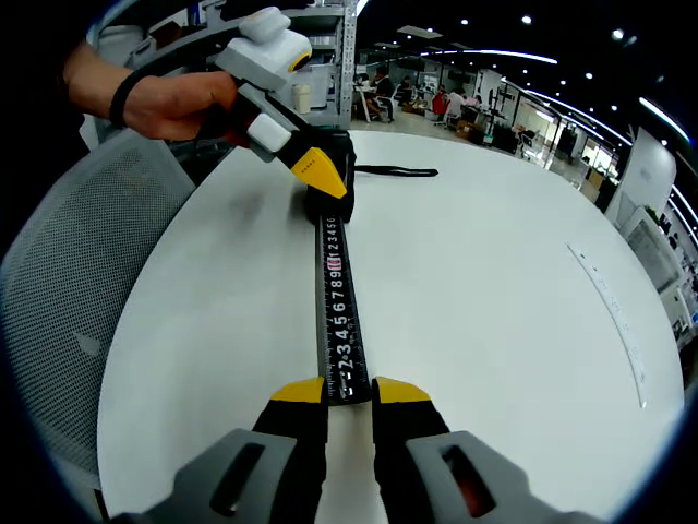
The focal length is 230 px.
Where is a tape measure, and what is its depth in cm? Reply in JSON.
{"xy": [340, 344], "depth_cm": 12.8}
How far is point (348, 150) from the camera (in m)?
0.207
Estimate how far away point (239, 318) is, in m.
0.154
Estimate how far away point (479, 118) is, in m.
3.437
